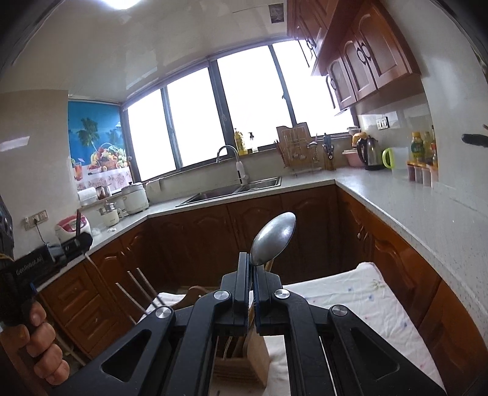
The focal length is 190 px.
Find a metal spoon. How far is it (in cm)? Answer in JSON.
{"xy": [273, 237], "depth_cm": 9.9}
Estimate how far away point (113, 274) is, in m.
0.94
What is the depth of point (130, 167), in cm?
203.0
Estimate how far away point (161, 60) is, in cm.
132.9
